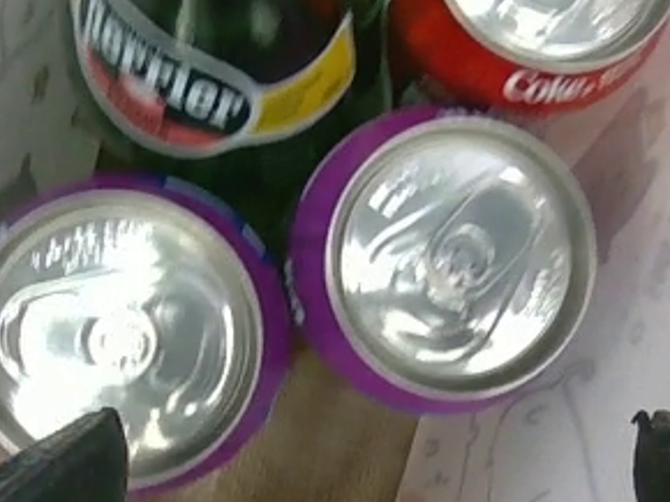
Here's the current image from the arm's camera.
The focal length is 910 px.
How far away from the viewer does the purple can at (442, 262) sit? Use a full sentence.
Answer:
The camera sees the purple can at (442, 262) at a depth of 17.5 centimeters.
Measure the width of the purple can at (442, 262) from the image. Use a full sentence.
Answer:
The purple can at (442, 262) is roughly 6.0 centimeters across.
